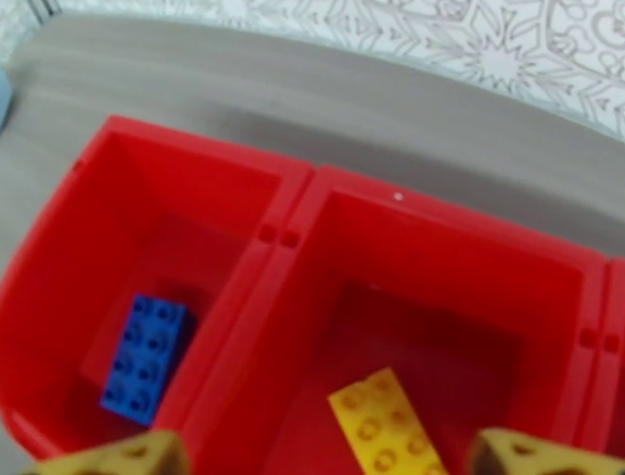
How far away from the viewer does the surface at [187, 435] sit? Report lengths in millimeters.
134 millimeters.
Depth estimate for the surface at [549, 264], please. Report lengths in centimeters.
14.9 centimeters.
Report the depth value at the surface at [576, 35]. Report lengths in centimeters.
24.0 centimeters.
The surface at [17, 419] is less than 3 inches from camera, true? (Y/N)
N.
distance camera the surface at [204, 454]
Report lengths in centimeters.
13.4 centimeters.
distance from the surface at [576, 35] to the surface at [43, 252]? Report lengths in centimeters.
34.2 centimeters.
